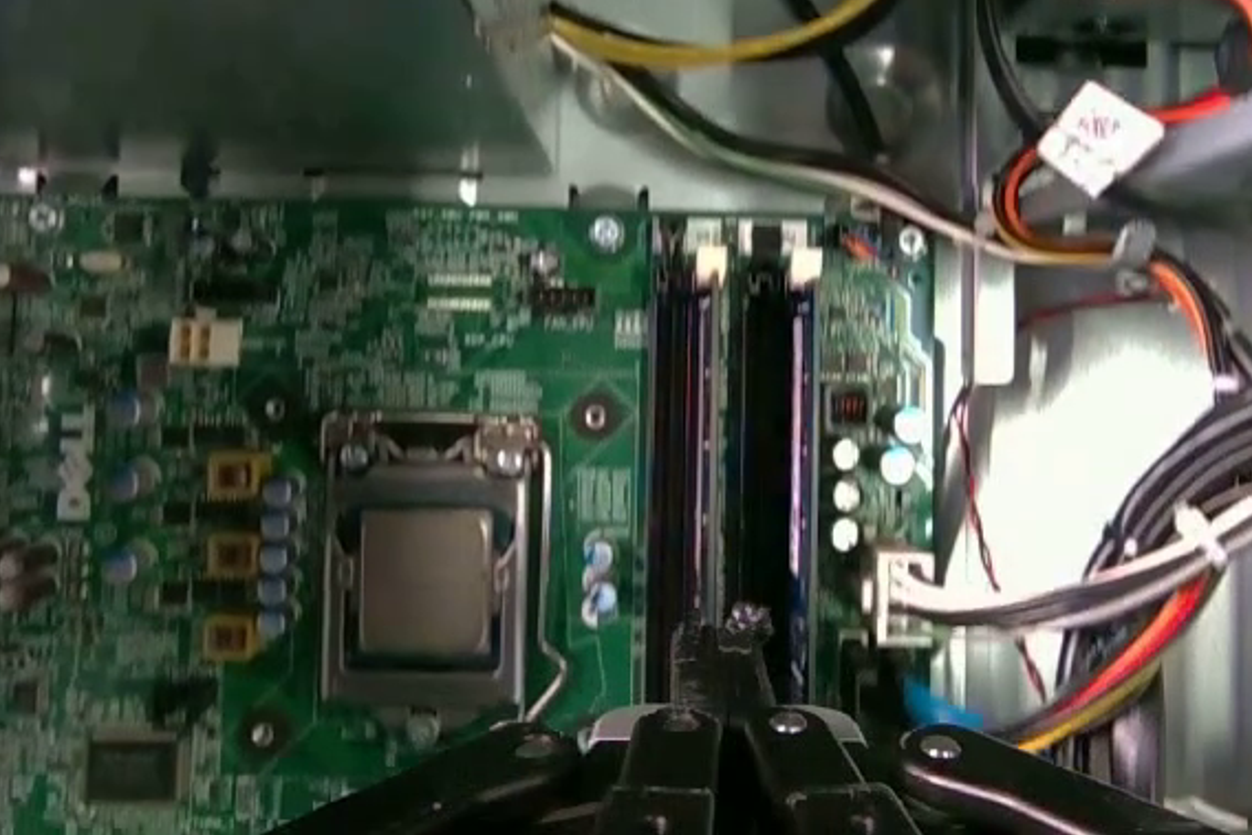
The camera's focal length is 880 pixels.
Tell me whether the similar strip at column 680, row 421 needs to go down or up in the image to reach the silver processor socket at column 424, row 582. Down.
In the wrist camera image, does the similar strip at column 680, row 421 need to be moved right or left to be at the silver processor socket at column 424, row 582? Left.
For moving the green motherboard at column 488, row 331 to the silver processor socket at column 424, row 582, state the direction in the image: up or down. Down.
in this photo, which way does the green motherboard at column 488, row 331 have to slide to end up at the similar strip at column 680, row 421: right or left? Right.
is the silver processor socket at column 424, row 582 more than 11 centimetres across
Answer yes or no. No.
